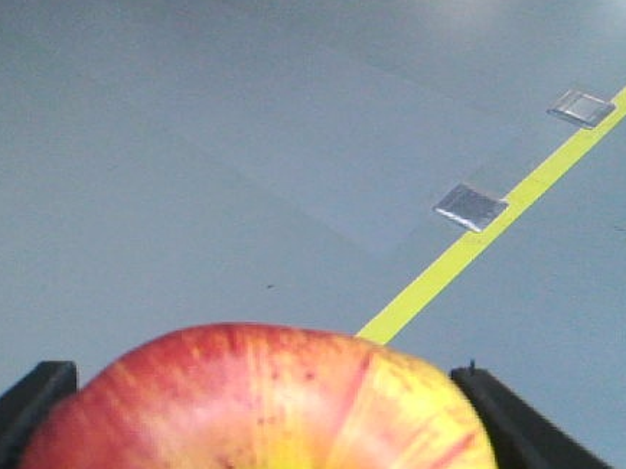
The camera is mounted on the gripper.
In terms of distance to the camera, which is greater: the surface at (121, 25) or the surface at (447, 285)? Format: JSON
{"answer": "surface at (121, 25)"}
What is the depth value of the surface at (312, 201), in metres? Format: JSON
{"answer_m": 1.67}
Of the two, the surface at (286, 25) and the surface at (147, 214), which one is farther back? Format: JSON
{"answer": "surface at (286, 25)"}
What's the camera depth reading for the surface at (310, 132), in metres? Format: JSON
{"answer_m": 1.85}
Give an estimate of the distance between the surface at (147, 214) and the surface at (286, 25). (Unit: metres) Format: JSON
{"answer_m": 0.88}
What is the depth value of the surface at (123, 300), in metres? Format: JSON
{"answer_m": 1.49}
